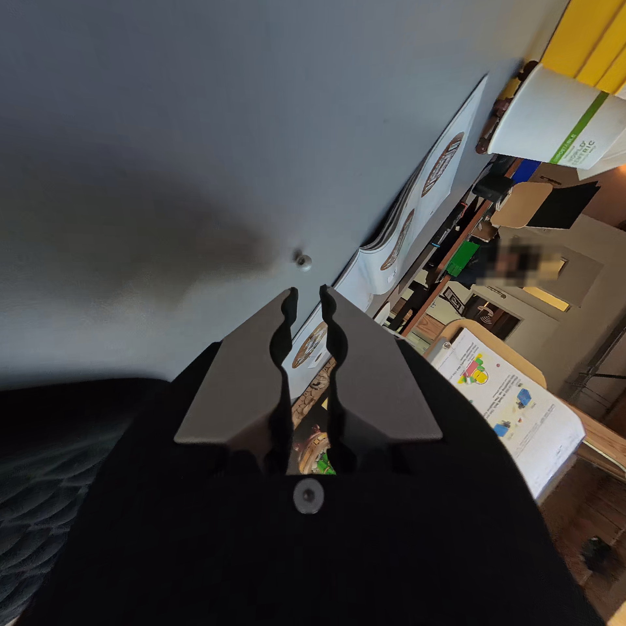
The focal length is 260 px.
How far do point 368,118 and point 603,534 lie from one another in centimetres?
472.2

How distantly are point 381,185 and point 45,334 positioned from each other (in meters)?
0.206

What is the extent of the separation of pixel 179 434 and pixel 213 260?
0.071 m

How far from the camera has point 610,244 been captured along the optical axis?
3987 millimetres

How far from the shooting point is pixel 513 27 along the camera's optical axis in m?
0.216

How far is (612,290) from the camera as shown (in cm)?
385.5

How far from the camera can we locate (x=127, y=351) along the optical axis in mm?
105

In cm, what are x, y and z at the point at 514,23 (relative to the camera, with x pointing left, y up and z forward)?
(-16.5, 23.7, 21.5)

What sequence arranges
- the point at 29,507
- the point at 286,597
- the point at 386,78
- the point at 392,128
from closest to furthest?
the point at 286,597, the point at 29,507, the point at 386,78, the point at 392,128

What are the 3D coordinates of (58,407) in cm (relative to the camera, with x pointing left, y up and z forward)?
(8.3, -3.1, 8.5)

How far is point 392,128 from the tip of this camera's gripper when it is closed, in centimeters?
11.4

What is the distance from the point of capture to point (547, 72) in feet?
0.953

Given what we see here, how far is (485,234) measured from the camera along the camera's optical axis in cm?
200.5

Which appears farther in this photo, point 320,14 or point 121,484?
point 320,14

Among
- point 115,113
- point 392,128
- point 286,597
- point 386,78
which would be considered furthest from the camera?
point 392,128

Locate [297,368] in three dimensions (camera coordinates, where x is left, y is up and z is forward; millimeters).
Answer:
(18, -66, 311)

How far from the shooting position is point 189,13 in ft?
0.202

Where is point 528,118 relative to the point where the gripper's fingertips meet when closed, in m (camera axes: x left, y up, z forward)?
(-0.248, 0.209, 0.147)

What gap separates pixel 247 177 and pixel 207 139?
0.021 meters

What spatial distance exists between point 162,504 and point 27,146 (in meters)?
0.077

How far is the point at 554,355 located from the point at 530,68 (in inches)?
196.42

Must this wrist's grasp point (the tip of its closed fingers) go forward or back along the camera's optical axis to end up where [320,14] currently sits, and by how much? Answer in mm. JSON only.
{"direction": "back", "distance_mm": 67}

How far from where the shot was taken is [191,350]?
137 millimetres

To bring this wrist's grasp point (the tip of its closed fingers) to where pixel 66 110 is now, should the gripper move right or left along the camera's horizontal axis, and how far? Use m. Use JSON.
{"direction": "left", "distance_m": 0.051}

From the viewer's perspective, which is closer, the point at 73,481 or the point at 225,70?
the point at 225,70

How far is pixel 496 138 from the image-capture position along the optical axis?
1.080 ft

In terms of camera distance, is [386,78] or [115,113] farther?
[386,78]
